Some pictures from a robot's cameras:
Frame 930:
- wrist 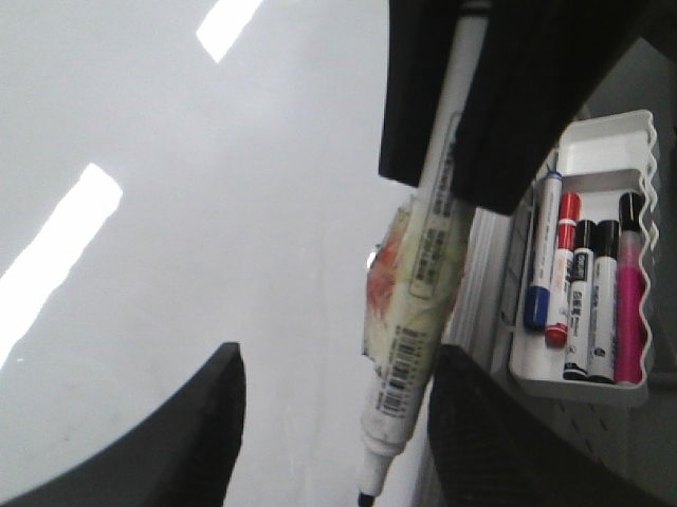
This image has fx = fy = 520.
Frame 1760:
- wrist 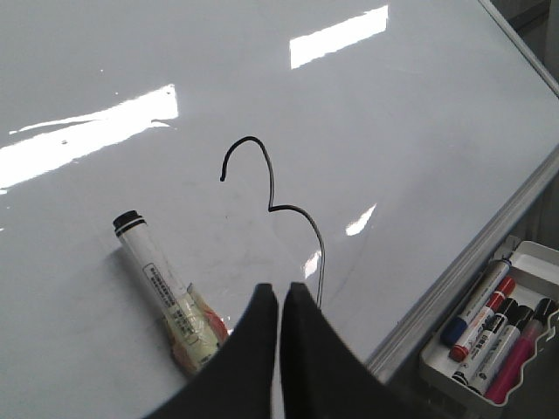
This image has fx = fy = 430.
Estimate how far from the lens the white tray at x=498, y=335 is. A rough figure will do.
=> About 46 centimeters
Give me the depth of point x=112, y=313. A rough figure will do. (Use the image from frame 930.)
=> About 21 centimeters
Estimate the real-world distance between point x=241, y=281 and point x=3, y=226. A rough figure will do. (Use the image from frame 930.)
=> About 10 centimeters
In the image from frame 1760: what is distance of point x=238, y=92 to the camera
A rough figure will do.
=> About 31 centimeters
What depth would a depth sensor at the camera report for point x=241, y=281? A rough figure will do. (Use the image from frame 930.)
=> About 23 centimeters
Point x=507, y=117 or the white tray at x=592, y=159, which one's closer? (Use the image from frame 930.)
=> Point x=507, y=117
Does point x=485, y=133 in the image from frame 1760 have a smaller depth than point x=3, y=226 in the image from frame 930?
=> No
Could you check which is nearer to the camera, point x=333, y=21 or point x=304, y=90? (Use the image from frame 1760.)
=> Point x=304, y=90
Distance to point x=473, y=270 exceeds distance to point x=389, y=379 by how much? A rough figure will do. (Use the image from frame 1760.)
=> About 7 centimeters
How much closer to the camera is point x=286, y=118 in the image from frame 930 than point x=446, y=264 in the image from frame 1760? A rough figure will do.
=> 6 centimeters
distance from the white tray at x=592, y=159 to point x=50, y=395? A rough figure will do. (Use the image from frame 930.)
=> About 52 centimeters
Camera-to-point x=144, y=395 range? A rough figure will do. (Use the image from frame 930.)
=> About 19 centimeters
